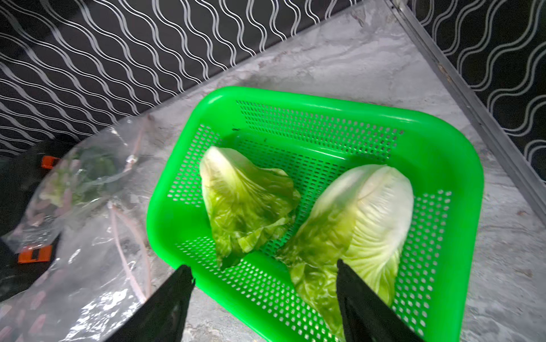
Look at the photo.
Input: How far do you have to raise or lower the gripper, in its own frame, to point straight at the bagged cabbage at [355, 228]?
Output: down 5.4cm
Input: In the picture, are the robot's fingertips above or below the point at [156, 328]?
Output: above
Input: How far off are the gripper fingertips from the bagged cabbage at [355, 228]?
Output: 14.0cm
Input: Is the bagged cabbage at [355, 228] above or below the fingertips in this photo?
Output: above
